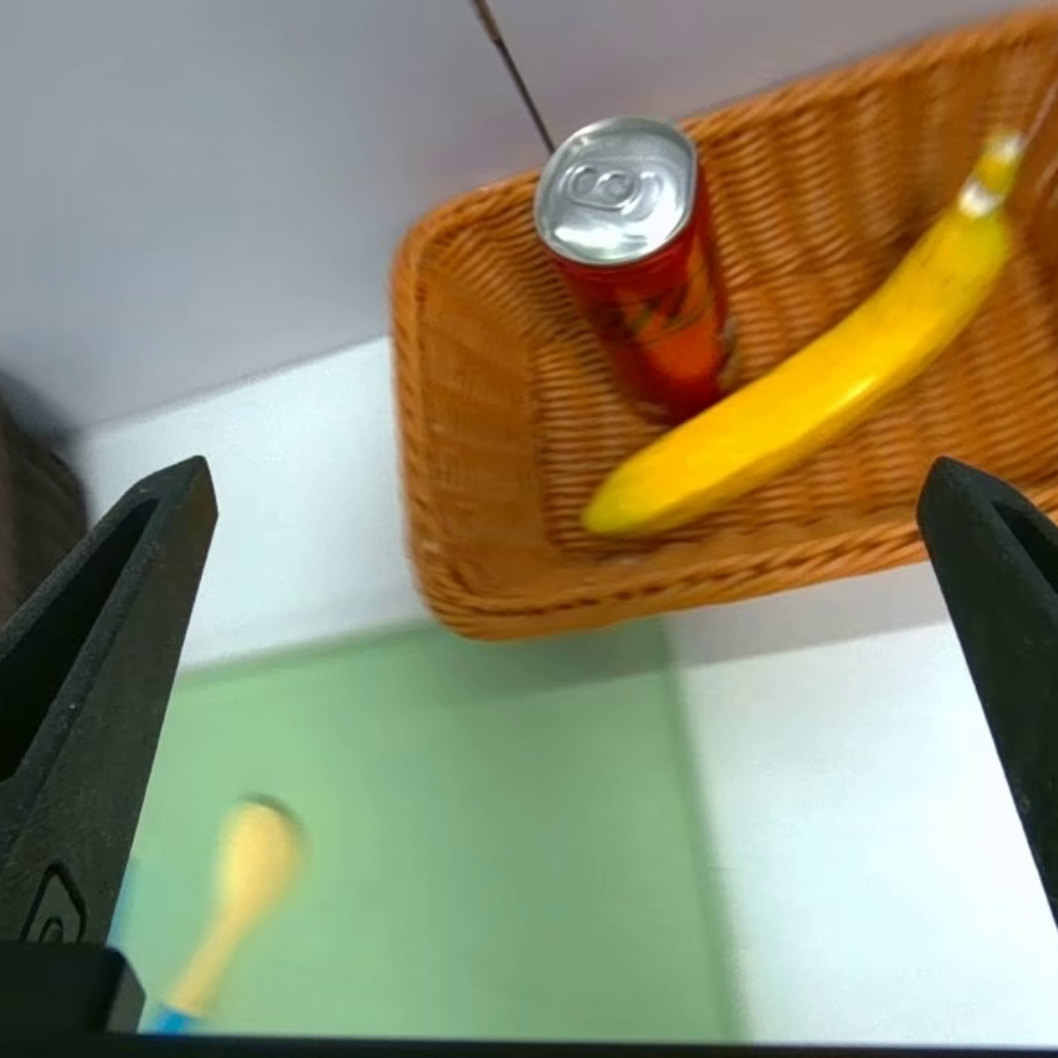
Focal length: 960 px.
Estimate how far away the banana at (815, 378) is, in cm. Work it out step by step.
True size ≈ 17.7 cm
Endpoints: (637, 536), (1004, 211)
Apparent size = √((1004 − 637)² + (536 − 211)²) = 490 px
Distance = focal length × true size ÷ apparent size = 960 × 17.7 ÷ 490 = 34.7 cm
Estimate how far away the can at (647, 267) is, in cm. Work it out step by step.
True size ≈ 5.1 cm
Endpoints: (568, 287), (714, 252)
Apparent size = √((714 − 568)² + (287 − 252)²) = 150 px
Distance = focal length × true size ÷ apparent size = 960 × 5.1 ÷ 150 = 32.6 cm
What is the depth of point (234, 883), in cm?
46.0
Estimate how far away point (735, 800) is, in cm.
39.5
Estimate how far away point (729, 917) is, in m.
0.383
